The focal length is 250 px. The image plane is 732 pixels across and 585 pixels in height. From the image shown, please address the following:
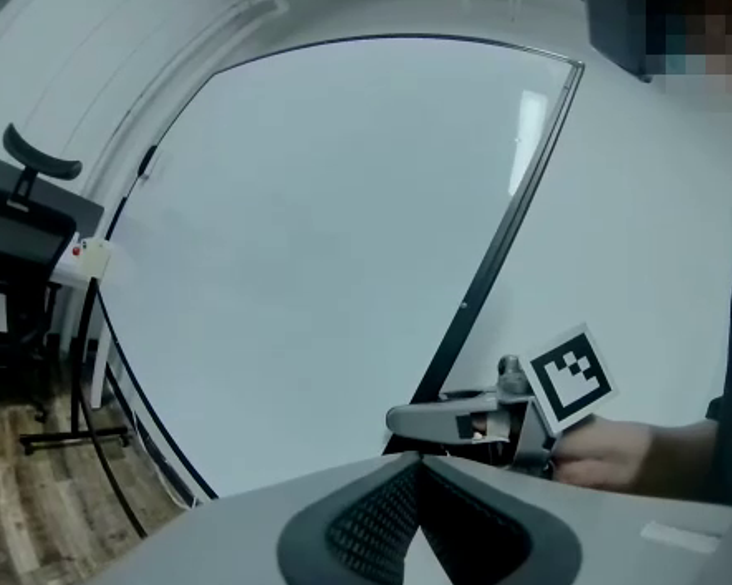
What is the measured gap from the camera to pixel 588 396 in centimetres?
12.6

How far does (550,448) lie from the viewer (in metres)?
0.131

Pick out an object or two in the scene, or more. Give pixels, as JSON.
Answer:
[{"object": "whiteboard", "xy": [335, 244]}, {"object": "office chair", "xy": [14, 229]}]

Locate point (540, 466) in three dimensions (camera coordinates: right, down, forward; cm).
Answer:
(13.4, 13.5, 13.5)

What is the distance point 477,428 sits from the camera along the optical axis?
0.170 meters

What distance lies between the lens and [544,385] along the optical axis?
141 mm

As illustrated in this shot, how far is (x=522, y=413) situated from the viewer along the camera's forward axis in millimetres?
152

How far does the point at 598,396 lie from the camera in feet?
0.405

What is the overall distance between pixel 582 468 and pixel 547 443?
0.054 m

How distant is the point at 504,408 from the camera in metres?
0.165

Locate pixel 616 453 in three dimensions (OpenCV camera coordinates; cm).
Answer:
(20.3, 12.7, 11.3)

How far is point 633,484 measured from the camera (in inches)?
3.84
